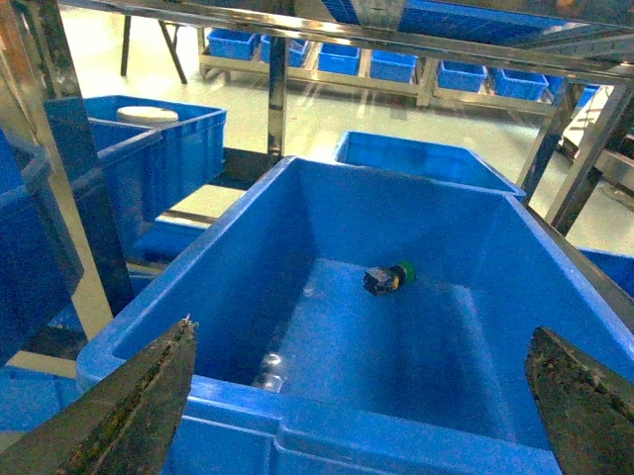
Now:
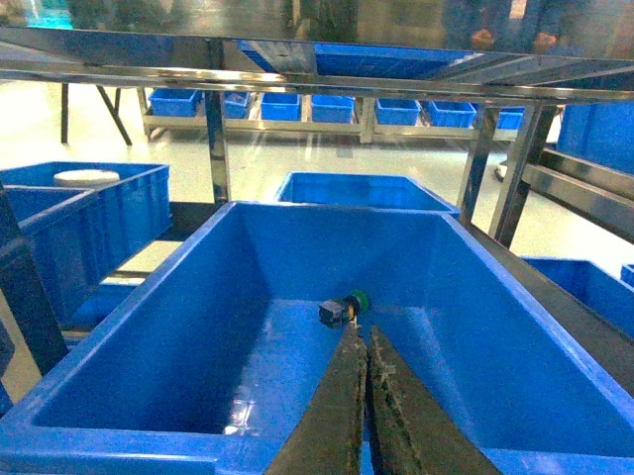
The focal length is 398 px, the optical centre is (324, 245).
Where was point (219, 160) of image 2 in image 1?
[277, 110]
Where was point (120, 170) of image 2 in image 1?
[178, 110]
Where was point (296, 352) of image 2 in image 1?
[338, 314]
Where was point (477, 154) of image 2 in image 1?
[549, 133]
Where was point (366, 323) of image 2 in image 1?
[409, 294]
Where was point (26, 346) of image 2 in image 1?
[96, 272]
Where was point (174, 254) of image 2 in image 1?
[236, 205]
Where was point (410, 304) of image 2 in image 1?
[456, 282]
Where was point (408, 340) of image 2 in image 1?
[450, 319]
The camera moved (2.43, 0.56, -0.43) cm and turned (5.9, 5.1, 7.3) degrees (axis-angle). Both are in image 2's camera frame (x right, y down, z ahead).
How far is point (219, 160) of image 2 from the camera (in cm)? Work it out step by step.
Same point in image 1: (277, 110)
Lens distortion: small
Without the rotation = (277, 110) rotated by (-5.9, -5.1, -7.3) degrees = (228, 162)
Parallax in x = 228 - 219 = 9 px, too small to triangulate
Depth ≈ 98.7 cm
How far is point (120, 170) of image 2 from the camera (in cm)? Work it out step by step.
Same point in image 1: (178, 110)
Lens distortion: small
Without the rotation = (178, 110) rotated by (-5.9, -5.1, -7.3) degrees = (127, 172)
Parallax in x = 127 - 120 = 7 px, too small to triangulate
Depth ≈ 104.1 cm
